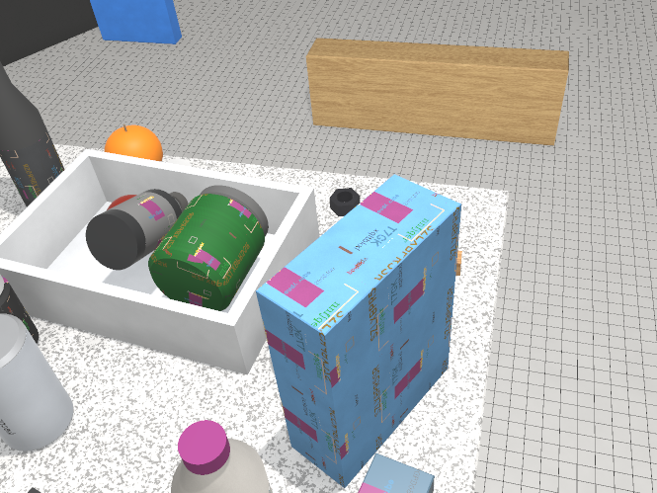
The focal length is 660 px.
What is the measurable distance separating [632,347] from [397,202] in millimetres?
1300

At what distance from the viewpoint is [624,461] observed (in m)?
1.370

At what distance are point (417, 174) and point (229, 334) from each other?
1.578 m

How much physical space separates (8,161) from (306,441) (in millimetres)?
485

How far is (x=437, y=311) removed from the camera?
1.770 feet

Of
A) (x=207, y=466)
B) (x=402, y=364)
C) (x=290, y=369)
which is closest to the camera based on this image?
(x=207, y=466)

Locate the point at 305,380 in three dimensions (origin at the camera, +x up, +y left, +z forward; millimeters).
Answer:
(-96, 16, 470)

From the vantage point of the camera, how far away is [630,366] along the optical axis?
1534 millimetres

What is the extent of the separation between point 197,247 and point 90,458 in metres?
0.211

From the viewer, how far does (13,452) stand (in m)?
0.598

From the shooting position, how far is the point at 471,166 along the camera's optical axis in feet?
6.918

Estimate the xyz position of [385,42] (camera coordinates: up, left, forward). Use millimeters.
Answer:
(668, -188, 2172)

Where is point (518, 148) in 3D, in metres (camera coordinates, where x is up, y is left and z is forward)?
(0.318, -0.617, 2.156)

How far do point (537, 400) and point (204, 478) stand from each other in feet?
4.033

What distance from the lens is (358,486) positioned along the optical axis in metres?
0.550

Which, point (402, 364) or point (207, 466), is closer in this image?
point (207, 466)

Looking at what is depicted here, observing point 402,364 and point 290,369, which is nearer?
point 290,369

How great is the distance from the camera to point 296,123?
236.0cm

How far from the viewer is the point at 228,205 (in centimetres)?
65.2

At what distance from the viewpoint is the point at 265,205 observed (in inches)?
29.38

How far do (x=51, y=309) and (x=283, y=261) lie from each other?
0.249 meters

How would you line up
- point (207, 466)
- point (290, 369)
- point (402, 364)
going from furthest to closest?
1. point (402, 364)
2. point (290, 369)
3. point (207, 466)
